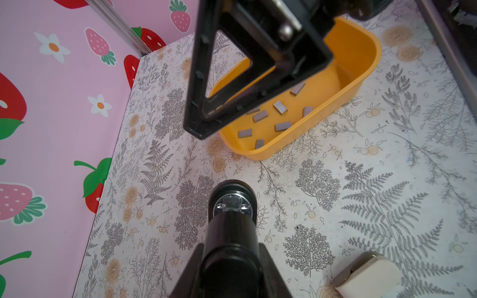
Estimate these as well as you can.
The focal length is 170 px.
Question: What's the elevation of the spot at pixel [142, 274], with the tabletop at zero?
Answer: Its height is 0 millimetres.

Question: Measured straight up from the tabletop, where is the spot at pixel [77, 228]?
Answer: Its height is 16 millimetres.

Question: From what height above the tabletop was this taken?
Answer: It's 281 millimetres up.

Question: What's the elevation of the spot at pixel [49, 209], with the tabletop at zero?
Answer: Its height is 80 millimetres.

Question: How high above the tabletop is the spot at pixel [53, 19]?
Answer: It's 202 millimetres up.

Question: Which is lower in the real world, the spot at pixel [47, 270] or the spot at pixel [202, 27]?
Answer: The spot at pixel [47, 270] is lower.

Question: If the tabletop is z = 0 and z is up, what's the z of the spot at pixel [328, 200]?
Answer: Its height is 0 millimetres.

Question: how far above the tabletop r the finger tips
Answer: The tips are 184 millimetres up.

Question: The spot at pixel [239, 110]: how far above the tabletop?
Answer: Its height is 206 millimetres.

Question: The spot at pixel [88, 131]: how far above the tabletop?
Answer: It's 58 millimetres up.

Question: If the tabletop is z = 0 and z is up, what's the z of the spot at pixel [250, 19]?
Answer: Its height is 234 millimetres.

